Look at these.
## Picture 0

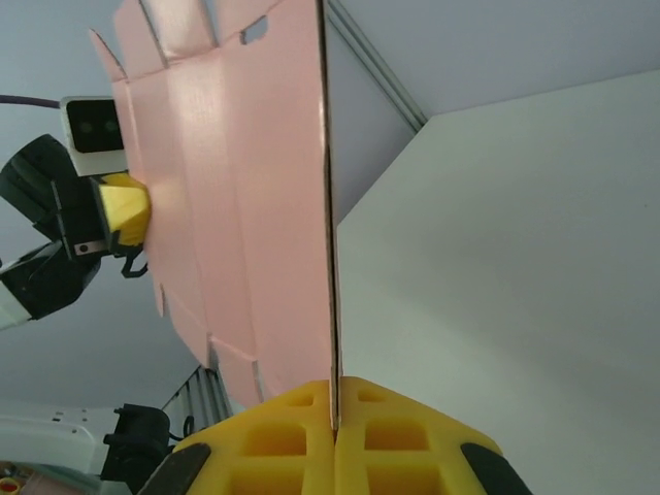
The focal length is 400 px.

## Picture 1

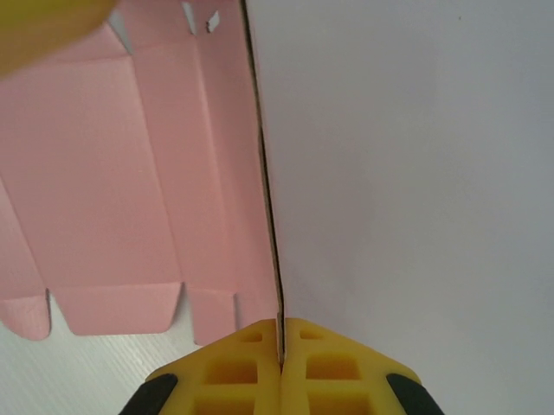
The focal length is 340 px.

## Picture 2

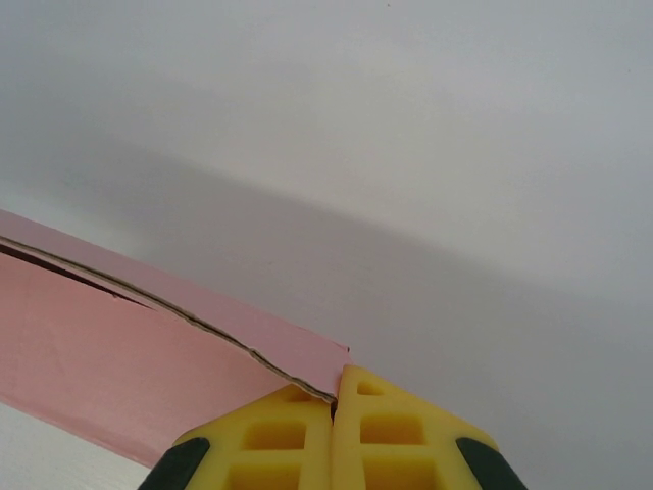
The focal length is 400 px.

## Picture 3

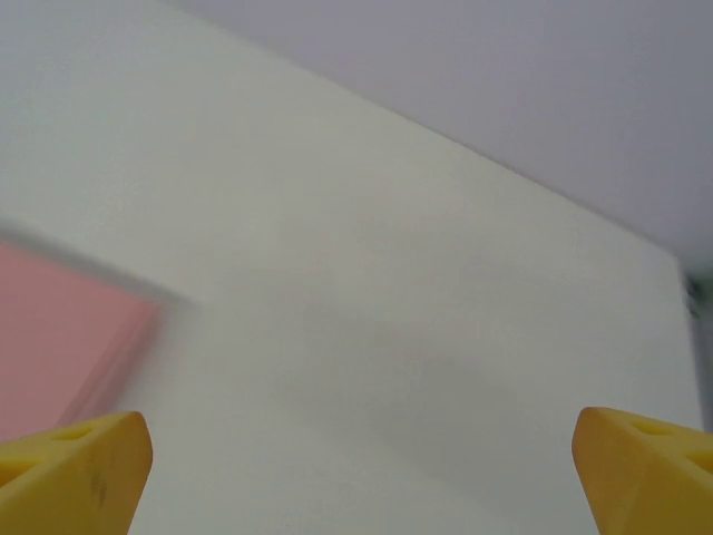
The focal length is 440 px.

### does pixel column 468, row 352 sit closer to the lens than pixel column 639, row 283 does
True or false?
True.

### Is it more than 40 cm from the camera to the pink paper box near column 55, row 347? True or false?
False.

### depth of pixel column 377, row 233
I'd say 39.5 cm.

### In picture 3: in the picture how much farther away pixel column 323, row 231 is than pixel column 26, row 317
About 10.6 cm.

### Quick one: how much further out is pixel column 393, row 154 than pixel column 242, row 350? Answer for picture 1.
17.1 cm, approximately.

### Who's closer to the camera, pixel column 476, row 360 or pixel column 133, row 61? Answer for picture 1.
That would be pixel column 133, row 61.

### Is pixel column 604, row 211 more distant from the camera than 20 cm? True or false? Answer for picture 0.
True.

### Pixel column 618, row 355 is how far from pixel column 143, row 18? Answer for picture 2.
Around 39.7 cm.

